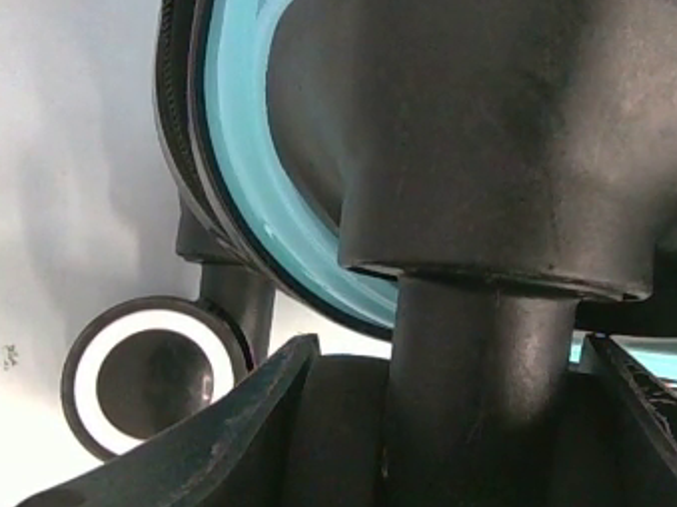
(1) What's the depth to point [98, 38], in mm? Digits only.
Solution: 282
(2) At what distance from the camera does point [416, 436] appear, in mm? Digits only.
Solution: 101
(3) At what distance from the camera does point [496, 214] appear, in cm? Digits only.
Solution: 8.8
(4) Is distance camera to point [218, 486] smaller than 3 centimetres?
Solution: No
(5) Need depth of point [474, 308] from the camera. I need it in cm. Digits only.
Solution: 9.7
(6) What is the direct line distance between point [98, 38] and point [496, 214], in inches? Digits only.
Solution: 9.0
